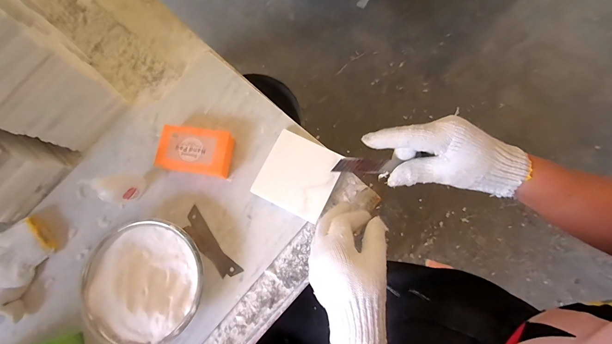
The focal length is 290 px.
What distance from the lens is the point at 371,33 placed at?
1.361m

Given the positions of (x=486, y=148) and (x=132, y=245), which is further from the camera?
(x=132, y=245)

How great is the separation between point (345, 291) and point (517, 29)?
1817 millimetres

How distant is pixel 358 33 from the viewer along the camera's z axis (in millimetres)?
1370

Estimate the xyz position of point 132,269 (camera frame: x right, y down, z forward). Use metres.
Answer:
(-0.219, 0.123, 0.368)

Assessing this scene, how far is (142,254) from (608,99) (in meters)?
1.841

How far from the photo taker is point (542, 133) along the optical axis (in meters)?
1.305

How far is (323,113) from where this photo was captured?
135.5 cm

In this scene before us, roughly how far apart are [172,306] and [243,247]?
106 mm

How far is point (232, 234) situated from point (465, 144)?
0.303 m

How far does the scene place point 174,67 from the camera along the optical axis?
465 millimetres

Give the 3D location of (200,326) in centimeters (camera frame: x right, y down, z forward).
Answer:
(-13.7, 20.0, 37.7)

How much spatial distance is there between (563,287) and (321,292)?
1.418 metres

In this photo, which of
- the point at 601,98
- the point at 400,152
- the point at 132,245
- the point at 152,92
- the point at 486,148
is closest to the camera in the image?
the point at 486,148

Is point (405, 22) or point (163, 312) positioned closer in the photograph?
point (163, 312)

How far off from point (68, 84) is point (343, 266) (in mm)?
385

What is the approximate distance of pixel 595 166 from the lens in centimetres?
128.3

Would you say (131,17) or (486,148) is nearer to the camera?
(486,148)

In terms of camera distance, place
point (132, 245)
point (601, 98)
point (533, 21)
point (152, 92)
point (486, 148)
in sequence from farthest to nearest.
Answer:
1. point (533, 21)
2. point (601, 98)
3. point (152, 92)
4. point (132, 245)
5. point (486, 148)

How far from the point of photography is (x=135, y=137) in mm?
433

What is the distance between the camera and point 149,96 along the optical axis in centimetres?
45.1

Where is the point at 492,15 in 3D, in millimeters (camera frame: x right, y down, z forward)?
(987, -828, 1540)

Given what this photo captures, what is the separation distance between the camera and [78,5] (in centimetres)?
49.8
